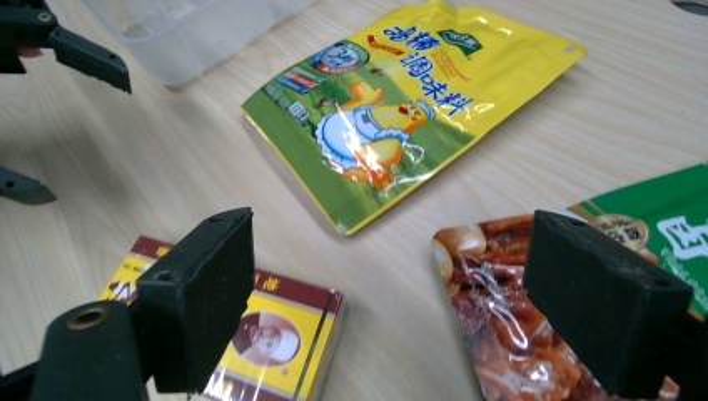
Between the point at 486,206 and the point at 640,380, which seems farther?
the point at 486,206

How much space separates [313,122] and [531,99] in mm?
137

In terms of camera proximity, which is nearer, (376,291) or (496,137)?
(376,291)

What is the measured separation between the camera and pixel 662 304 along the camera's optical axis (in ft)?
0.202

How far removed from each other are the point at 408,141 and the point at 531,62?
10.4 centimetres

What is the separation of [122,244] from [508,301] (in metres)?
0.225

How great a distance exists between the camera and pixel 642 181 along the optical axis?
0.203 m

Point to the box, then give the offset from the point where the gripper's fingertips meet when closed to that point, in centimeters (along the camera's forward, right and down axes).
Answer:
(257, 333), offset (5.0, -5.2, 5.3)

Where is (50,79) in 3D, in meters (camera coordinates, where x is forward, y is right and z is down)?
(0.330, -0.277, -0.111)

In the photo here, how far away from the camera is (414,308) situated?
0.600 ft

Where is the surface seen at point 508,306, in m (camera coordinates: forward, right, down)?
(0.169, 0.072, 0.049)

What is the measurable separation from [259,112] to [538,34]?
20.3 cm

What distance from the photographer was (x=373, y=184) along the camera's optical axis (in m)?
0.206

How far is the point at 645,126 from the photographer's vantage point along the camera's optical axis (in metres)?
0.223

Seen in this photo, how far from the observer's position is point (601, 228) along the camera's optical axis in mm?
184

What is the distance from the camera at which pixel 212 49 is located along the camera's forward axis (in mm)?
291

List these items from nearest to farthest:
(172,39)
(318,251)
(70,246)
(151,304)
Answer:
(151,304), (318,251), (70,246), (172,39)

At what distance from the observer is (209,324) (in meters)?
0.071
